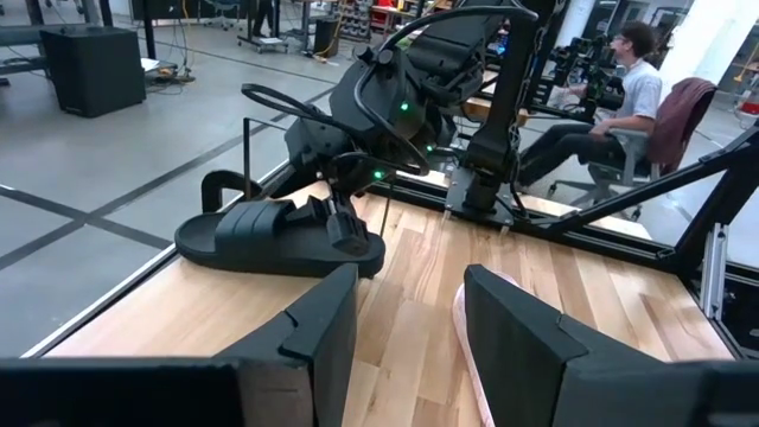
(1) In which direction and by how much should the end effector translate sideways to align with the pink slide? Roughly is fine. Answer in a sentence.
Solution: The sideways correction needed to align the end effector with the pink slide is 3 in to the right.
(2) 20 in forward along the gripper axis — would that still leave it short of the pink slide? Reply YES or NO.
Solution: NO
